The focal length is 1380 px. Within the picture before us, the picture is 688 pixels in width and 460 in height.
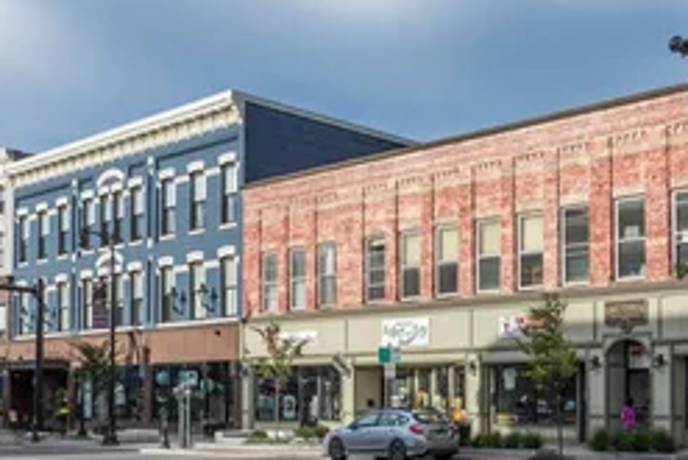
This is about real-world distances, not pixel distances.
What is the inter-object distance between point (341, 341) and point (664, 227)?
596 inches

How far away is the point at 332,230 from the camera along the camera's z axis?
50.1 m

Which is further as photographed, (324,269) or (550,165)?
(324,269)

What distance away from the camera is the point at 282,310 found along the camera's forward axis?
5209cm

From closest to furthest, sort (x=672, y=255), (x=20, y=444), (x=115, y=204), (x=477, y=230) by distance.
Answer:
(x=672, y=255)
(x=477, y=230)
(x=20, y=444)
(x=115, y=204)

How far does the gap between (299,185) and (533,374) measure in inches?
703

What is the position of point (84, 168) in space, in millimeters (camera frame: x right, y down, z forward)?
(-11804, -2857, 65592)

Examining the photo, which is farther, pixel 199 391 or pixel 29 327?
pixel 29 327

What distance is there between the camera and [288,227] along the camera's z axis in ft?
171

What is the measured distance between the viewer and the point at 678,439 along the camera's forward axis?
118 feet

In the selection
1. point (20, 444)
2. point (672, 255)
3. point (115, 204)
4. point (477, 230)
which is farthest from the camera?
point (115, 204)

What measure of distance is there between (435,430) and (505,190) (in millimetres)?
11021

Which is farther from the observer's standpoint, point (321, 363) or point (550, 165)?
point (321, 363)

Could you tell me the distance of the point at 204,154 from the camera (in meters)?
56.7

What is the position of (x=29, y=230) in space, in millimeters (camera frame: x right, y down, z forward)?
(-15307, -46, 70490)

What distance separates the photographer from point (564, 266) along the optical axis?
4060 cm

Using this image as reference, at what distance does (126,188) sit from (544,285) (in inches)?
1032

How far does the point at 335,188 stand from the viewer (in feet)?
164

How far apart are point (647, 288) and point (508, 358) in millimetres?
5986

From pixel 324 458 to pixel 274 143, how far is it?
21.0 m

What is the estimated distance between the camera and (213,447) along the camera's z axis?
46329mm

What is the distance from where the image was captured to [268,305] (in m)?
53.1

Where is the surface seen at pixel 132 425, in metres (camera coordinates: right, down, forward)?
(-9.02, 8.39, 61.72)
